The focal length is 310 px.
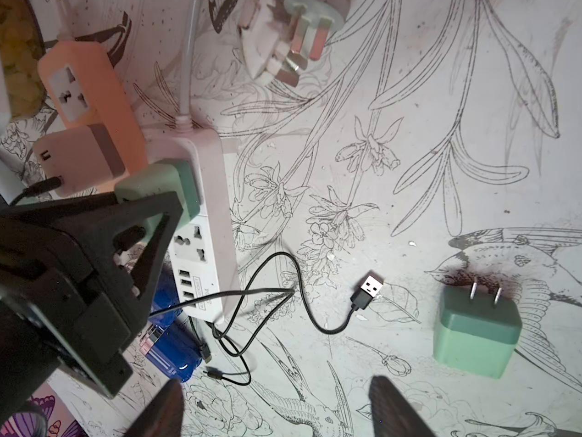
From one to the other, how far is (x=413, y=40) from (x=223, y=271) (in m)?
0.20

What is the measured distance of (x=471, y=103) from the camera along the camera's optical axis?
0.18 m

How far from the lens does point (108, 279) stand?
140 mm

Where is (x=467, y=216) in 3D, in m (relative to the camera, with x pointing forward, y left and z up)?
(0.199, -0.109, 0.001)

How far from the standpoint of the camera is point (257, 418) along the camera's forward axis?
37.2cm

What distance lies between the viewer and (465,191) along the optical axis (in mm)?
194

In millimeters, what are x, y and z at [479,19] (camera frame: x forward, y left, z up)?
(162, -95, 94)

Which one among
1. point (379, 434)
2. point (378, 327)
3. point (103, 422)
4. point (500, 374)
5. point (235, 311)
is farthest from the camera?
point (103, 422)

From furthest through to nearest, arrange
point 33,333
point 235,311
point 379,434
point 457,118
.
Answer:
point 235,311, point 457,118, point 33,333, point 379,434

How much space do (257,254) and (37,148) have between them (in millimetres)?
178

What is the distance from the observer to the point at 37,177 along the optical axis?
0.35 meters

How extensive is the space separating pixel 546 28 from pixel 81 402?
797 millimetres

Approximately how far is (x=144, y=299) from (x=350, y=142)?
0.503 feet

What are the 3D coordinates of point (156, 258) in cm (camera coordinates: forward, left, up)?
(17.7, 7.9, -2.2)

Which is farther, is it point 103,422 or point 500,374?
point 103,422

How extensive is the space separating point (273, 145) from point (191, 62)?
0.08 m

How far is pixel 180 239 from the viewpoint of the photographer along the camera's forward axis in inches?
10.13

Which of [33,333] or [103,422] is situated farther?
[103,422]

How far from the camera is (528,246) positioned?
193 mm

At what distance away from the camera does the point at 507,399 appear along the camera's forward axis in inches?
9.33

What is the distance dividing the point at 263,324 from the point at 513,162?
0.763 ft

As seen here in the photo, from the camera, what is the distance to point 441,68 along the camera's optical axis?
0.17m

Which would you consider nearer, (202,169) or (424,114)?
(424,114)
